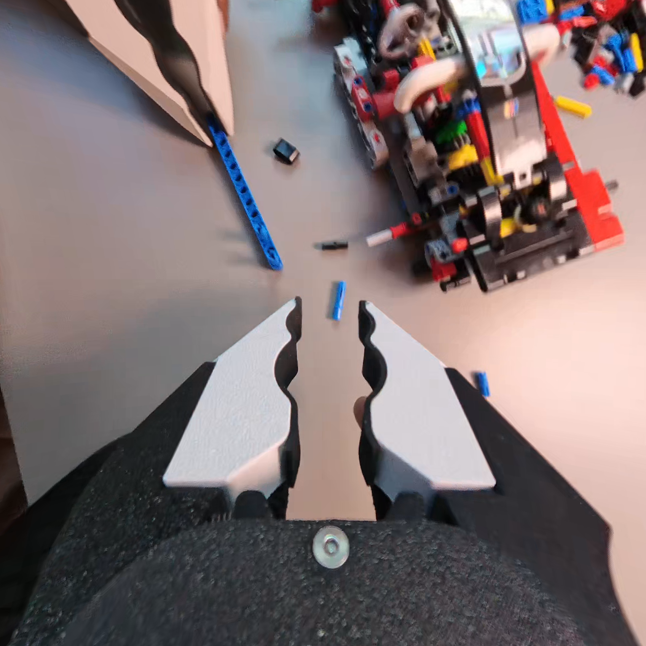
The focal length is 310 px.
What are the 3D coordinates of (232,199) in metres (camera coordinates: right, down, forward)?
(-0.055, -0.076, 0.196)

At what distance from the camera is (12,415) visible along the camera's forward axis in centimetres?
18.7

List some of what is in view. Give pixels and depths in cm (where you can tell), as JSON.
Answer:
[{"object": "beam", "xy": [244, 196], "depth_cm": 19.0}, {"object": "vehicle", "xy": [482, 144]}, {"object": "slim blue pin", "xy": [339, 301], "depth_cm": 18.6}]

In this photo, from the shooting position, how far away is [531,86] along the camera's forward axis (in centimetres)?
12.9

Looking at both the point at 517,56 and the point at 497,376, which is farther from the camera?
the point at 497,376

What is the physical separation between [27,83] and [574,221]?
1.057 ft

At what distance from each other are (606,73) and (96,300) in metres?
0.351

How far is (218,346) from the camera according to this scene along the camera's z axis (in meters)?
0.190

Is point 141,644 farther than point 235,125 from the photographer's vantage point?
No

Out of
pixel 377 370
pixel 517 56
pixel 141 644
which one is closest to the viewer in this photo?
pixel 141 644

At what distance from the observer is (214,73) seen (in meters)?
0.168

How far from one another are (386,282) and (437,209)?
4.9 centimetres

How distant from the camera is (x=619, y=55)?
0.638 ft

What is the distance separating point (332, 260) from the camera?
19.3 cm

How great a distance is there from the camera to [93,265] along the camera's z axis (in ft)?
0.634

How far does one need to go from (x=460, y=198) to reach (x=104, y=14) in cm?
19.0

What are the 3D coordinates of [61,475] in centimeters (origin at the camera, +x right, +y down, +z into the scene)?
(-15.3, 9.1, 18.5)

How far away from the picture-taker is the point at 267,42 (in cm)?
20.2
